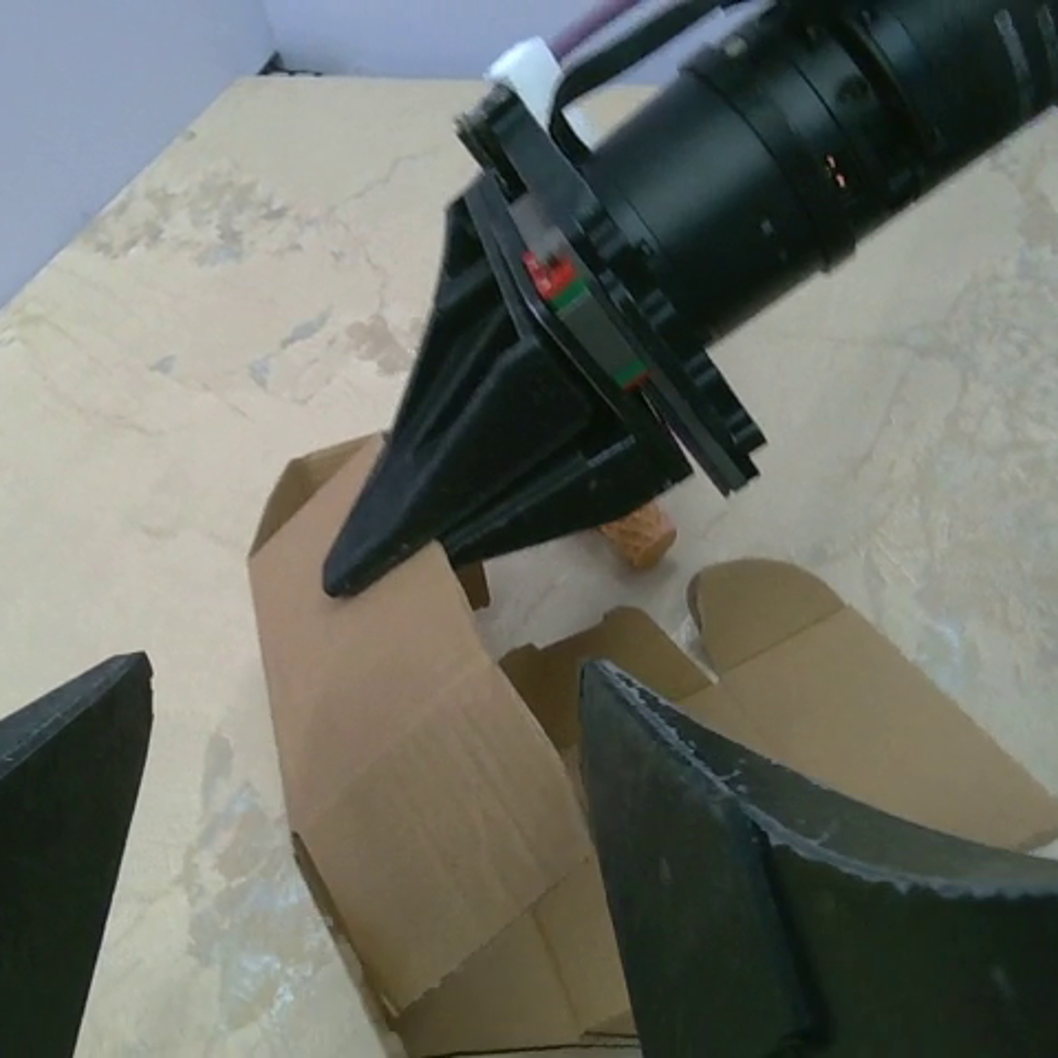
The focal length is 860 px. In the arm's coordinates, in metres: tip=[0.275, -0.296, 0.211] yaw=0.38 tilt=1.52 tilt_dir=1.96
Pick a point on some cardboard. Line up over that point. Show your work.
Cardboard: at (430, 783)
Spot straight below the gripper: (416, 767)
Error right in the image ≈ 0.003 m
Error up in the image ≈ -0.003 m
Image right, in the arm's axes = (cos(yaw), sin(yaw)) = (cos(0.38), sin(0.38)) = (0.929, 0.371)
Image up, in the arm's axes = (-sin(yaw), cos(yaw)) = (-0.371, 0.929)
Move = error right * image right + error up * image up = 0.003 * (0.929, 0.371) + (-0.003) * (-0.371, 0.929) = (0.004, -0.002) m
New position = tip + move = (0.275, -0.296) + (0.004, -0.002) = (0.279, -0.298) m
Length of the move = sqrt(0.004^2 + (-0.002)^2) = 0.004 m
Lined up before the move (within 0.02 m)? 0.004 < 0.02, so yes
